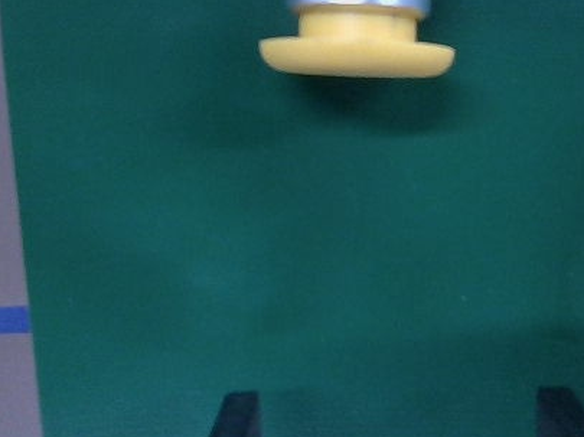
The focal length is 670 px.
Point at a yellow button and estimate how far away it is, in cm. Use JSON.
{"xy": [359, 54], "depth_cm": 12.9}
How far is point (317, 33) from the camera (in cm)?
13.1
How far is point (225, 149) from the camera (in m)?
0.153
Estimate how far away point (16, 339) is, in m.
0.236
